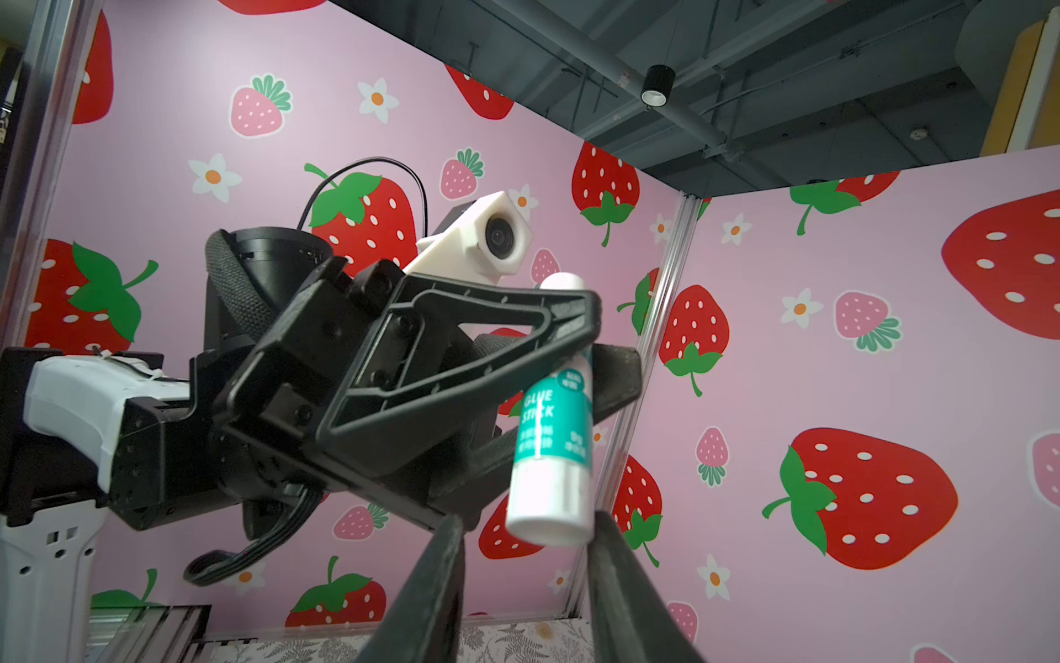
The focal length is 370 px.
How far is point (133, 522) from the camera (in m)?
0.19
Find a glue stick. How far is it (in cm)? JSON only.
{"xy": [550, 495], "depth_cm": 7.7}
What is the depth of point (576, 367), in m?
0.10
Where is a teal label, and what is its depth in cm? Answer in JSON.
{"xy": [557, 406], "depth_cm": 9.2}
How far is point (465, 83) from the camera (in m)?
0.63
